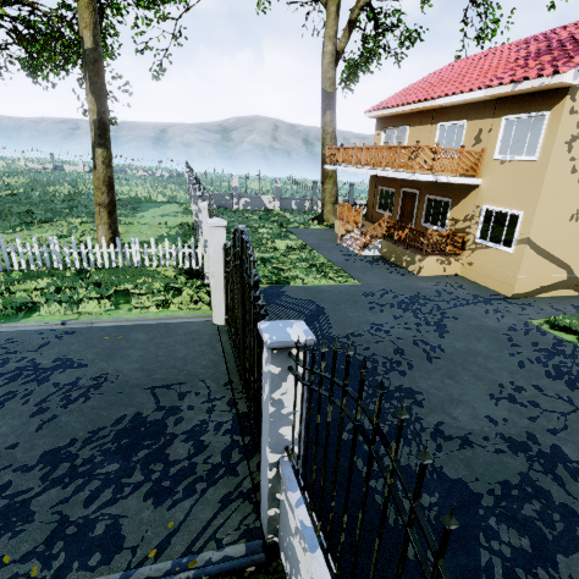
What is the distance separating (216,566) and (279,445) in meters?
1.45

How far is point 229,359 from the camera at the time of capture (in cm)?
821

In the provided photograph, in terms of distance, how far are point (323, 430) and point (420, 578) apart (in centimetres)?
258

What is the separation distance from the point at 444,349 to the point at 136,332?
23.7ft

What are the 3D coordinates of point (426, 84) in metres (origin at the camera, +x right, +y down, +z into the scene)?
(6.99, -10.14, 20.17)

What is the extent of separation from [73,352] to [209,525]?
17.6 feet

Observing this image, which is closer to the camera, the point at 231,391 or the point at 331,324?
the point at 231,391

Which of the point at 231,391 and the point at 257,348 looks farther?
the point at 231,391

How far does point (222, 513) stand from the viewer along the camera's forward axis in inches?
176

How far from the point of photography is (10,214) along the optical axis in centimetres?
2121

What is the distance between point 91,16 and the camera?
44.8ft

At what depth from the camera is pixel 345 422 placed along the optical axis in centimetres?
624

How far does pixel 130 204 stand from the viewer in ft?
94.9

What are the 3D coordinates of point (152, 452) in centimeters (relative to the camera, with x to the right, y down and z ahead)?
(-190, 230, 545)

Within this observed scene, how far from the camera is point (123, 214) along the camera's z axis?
24.6m

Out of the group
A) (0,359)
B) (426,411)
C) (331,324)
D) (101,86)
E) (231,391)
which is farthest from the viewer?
(101,86)

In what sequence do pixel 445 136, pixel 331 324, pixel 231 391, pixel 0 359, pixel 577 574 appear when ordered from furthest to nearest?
pixel 445 136 → pixel 331 324 → pixel 0 359 → pixel 231 391 → pixel 577 574

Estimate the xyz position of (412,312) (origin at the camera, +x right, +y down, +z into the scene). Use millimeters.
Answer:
(3729, 713, 11453)

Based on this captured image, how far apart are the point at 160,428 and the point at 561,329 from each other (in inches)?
433

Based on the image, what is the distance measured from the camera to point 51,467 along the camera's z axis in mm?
5172

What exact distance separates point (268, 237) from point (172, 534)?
1777 cm

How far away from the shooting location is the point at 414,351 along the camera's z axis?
8896 millimetres

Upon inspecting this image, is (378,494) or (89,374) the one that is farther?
(89,374)
